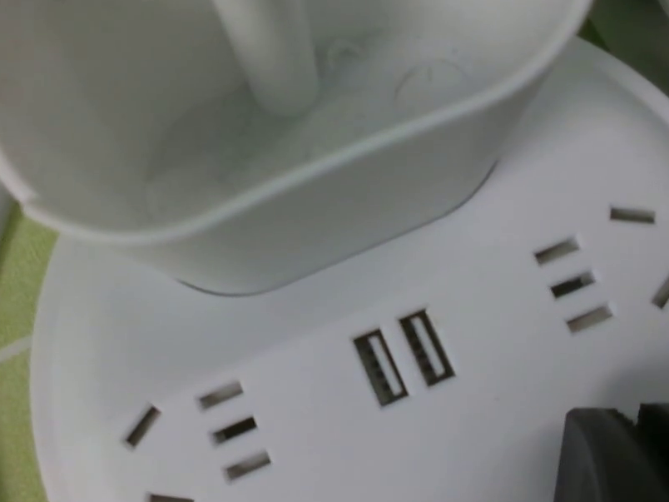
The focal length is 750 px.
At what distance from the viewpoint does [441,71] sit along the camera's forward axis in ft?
0.438

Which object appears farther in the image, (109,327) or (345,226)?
(109,327)

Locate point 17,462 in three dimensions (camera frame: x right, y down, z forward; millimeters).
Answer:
(-66, 44, 157)

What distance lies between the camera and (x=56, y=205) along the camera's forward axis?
0.084 meters

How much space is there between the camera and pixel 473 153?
100mm

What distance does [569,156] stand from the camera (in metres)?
0.131

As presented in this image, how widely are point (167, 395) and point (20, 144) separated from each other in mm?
55

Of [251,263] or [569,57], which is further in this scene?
[569,57]

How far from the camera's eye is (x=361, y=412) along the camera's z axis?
0.411 ft

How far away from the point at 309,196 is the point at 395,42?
0.064 metres

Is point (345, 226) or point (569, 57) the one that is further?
point (569, 57)

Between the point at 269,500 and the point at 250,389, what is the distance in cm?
1.9

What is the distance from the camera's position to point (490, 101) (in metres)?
0.077

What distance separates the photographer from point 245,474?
0.410ft

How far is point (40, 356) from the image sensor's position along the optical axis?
13.4 centimetres

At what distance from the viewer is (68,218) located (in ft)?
0.266

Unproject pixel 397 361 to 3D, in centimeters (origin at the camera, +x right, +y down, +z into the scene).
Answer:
(1.1, 1.9, 12.6)

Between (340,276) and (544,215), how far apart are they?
37 millimetres

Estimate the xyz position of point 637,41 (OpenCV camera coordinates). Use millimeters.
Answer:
(61, -42, 153)

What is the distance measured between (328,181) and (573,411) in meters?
0.059

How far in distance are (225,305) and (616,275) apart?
2.63 inches
